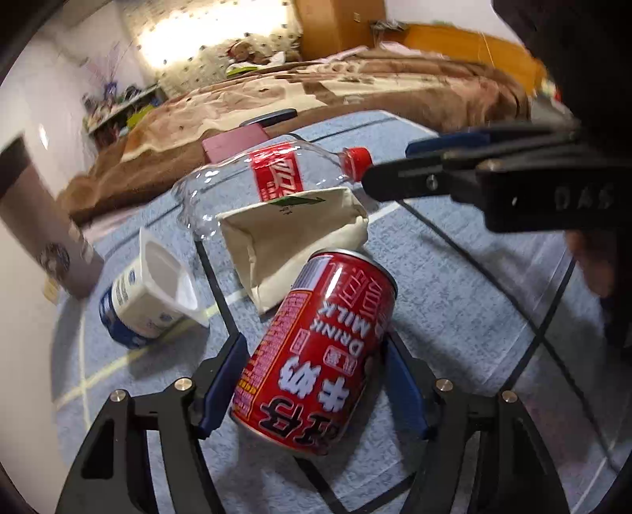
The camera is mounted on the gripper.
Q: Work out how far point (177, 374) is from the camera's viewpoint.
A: The distance from the camera to point (177, 374) comes out to 13.3 centimetres.
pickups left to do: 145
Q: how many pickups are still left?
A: there are 145 pickups left.
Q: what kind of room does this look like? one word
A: bedroom
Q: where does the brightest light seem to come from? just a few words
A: behind the patterned curtain at the back
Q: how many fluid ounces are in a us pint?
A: 16 fluid ounces
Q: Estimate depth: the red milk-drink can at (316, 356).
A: The image puts the red milk-drink can at (316, 356) at a depth of 8.7 centimetres.
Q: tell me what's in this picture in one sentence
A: a black gripper is around a red milk drink can on a blue-grey surface, with a plastic bottle, a beige carton-like thing and a white cup nearby and a bed behind.
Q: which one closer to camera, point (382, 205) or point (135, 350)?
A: Of point (382, 205) and point (135, 350), the camera is closer to point (135, 350).
